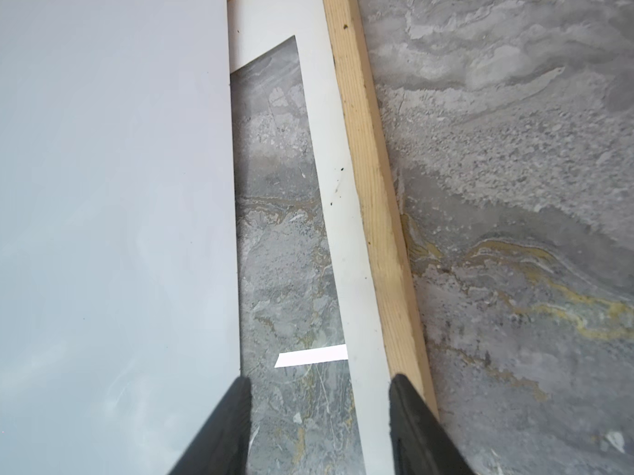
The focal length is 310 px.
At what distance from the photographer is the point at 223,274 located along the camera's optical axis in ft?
0.677

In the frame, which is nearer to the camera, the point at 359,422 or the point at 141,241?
the point at 359,422

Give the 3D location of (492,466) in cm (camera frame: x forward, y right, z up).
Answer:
(13.9, 7.6, -9.2)

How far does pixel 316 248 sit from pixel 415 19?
0.425 feet

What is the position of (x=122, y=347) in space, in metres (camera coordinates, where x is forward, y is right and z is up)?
(0.208, -0.127, -0.066)

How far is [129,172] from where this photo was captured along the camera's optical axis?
8.27 inches

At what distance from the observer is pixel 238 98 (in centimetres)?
21.3

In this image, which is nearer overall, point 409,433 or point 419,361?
point 409,433

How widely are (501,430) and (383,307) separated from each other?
69 millimetres

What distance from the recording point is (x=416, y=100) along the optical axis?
157mm

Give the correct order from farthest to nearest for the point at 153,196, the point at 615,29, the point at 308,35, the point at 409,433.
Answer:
the point at 153,196 > the point at 308,35 > the point at 615,29 > the point at 409,433

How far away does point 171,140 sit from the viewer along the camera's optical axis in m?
0.206

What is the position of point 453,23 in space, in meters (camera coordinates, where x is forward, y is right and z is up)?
(0.149, 0.069, 0.102)

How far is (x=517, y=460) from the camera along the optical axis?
0.443ft

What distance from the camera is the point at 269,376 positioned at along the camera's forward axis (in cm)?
19.6

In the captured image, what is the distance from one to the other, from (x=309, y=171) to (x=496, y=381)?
0.137 metres

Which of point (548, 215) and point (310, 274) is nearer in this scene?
point (548, 215)

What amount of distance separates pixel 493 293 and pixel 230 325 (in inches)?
6.12

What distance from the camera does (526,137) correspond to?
0.134m

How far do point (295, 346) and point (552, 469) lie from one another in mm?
126

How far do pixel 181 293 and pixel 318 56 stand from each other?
0.547 feet

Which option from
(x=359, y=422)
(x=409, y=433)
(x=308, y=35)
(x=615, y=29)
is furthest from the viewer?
(x=308, y=35)

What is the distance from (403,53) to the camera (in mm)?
160
